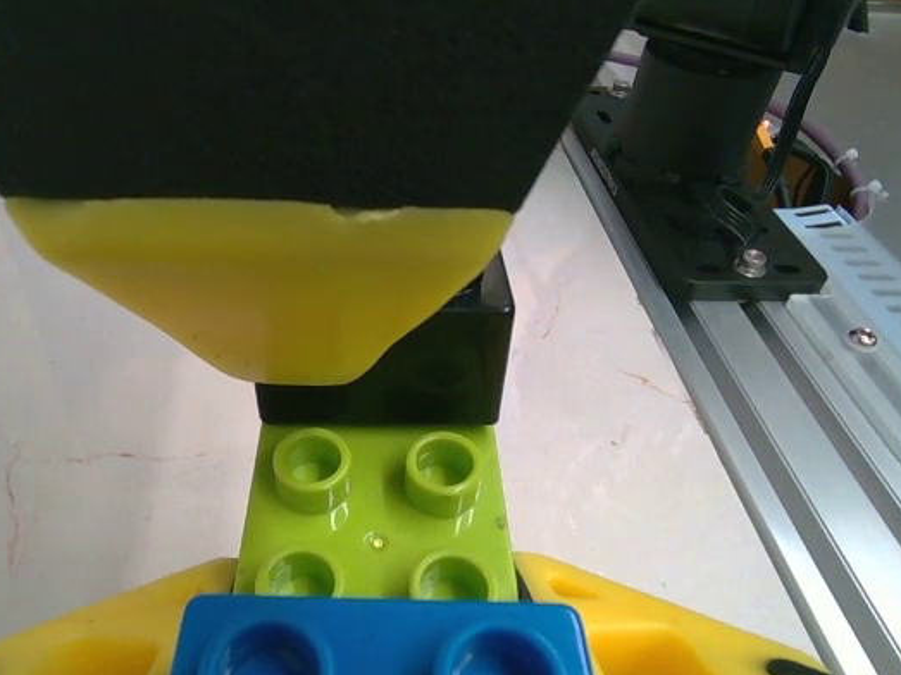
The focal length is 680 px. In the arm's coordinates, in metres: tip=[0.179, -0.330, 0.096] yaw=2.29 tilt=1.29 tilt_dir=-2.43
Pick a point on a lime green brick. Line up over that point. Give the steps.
Lime green brick: at (379, 508)
Going straight down, the gripper lands at: (377, 595)
Offset right in the image ≈ 0.000 m
Offset up in the image ≈ 0.000 m
Image right, in the arm's axes = (cos(yaw), sin(yaw)) = (cos(2.29), sin(2.29)) = (-0.659, 0.752)
Image up, in the arm's axes = (-sin(yaw), cos(yaw)) = (-0.752, -0.659)
Move = offset right * image right + offset up * image up = 0.000 * (-0.659, 0.752) + 0.000 * (-0.752, -0.659) = (0.000, 0.000) m
New position = tip + move = (0.179, -0.330) + (0.000, 0.000) = (0.179, -0.330) m
Length of the move = sqrt(0.000^2 + 0.000^2) = 0.000 m
Lined up before moving (within 0.02 m)? 0.000 < 0.02, so yes
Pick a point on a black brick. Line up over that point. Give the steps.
Black brick: at (409, 371)
Going straight down, the gripper lands at: (377, 595)
Offset right in the image ≈ 0.003 m
Offset up in the image ≈ 0.013 m
Image right, in the arm's axes = (cos(yaw), sin(yaw)) = (cos(2.29), sin(2.29)) = (-0.659, 0.752)
Image up, in the arm's axes = (-sin(yaw), cos(yaw)) = (-0.752, -0.659)
Move = offset right * image right + offset up * image up = 0.003 * (-0.659, 0.752) + 0.013 * (-0.752, -0.659) = (-0.012, -0.006) m
New position = tip + move = (0.179, -0.330) + (-0.012, -0.006) = (0.167, -0.336) m
Length of the move = sqrt((-0.012)^2 + (-0.006)^2) = 0.013 m
Lined up before moving (within 0.02 m)? 0.013 < 0.02, so yes
